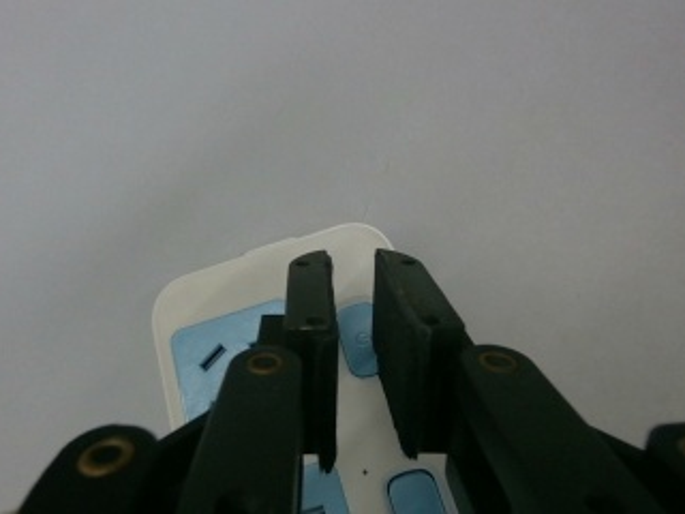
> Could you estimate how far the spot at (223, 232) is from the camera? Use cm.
Approximately 16.3 cm.
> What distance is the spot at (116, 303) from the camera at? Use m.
Its depth is about 0.158 m.
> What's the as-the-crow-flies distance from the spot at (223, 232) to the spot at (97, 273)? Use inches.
1.9 in
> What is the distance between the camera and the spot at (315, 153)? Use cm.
Estimated at 16.9 cm.
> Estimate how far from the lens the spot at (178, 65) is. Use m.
Maybe 0.185 m.
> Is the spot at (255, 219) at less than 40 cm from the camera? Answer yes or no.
yes
